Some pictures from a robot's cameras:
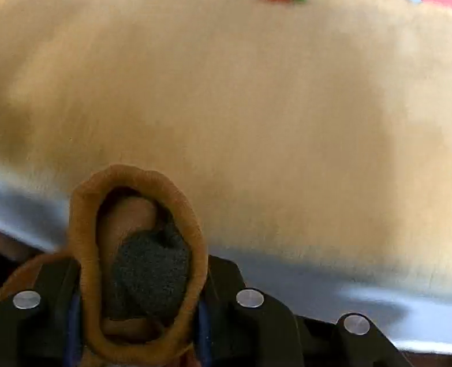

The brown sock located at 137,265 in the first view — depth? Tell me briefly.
Somewhere near 8.9 cm.
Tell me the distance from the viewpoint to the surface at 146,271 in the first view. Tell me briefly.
About 8.8 cm.
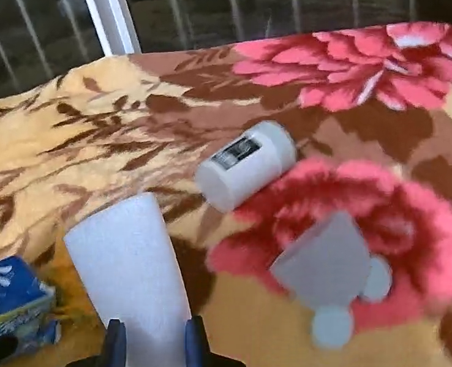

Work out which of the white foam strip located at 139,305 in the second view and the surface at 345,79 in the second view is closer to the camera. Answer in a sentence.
The closer one is the white foam strip located at 139,305 in the second view.
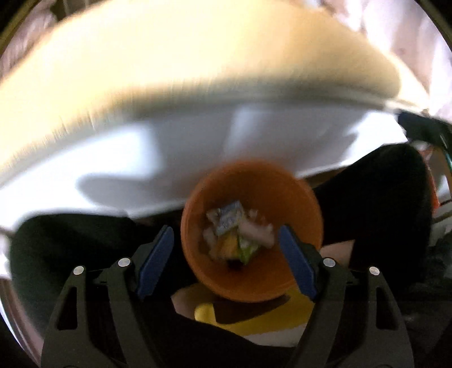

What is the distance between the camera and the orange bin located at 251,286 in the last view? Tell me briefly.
Maybe 30.8 cm.
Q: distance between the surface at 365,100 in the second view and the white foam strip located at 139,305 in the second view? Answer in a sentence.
It comes to 37.7 cm.
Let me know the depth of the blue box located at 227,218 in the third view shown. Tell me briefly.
About 39.9 cm.
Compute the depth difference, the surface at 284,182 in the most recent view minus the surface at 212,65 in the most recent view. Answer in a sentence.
The surface at 284,182 in the most recent view sits 16.3 cm further back.
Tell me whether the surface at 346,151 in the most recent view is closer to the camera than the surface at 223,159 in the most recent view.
no
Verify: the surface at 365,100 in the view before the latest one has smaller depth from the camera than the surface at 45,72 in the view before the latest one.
yes
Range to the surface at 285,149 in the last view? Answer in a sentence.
Its depth is about 28.6 cm.
